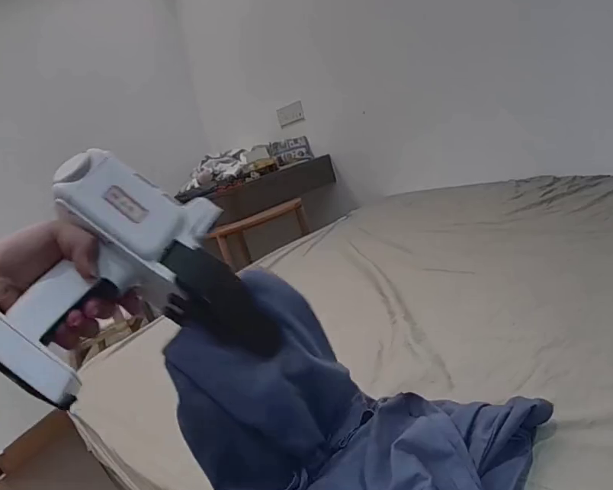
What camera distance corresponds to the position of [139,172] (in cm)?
244.3

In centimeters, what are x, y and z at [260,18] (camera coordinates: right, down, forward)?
(-29.8, -115.9, 209.8)

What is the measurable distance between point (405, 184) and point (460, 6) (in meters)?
0.783

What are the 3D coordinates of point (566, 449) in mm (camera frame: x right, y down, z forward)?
(226, 180, 302)

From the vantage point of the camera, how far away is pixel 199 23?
95.52 inches

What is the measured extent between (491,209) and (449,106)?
59.4cm

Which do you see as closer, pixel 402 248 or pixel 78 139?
pixel 402 248

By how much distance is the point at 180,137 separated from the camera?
2.605 meters

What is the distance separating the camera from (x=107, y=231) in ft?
1.043

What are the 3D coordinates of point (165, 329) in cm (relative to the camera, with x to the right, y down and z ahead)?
(-37.2, 20.0, 108.8)

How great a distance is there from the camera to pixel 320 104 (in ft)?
6.633

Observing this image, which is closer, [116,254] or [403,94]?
[116,254]

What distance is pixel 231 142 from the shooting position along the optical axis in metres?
2.551

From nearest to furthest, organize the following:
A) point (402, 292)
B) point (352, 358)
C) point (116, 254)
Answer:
point (116, 254) → point (352, 358) → point (402, 292)

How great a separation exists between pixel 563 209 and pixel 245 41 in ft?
6.138

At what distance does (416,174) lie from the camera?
5.886 ft

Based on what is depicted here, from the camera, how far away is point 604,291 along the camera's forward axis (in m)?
0.542

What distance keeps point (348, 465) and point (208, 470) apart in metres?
0.135

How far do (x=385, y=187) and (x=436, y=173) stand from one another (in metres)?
0.271

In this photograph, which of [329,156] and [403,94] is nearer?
[403,94]

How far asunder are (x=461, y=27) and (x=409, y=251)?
98.0 centimetres

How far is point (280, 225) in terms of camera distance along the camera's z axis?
1.967 meters

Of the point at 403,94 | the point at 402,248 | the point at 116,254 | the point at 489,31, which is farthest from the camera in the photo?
the point at 403,94
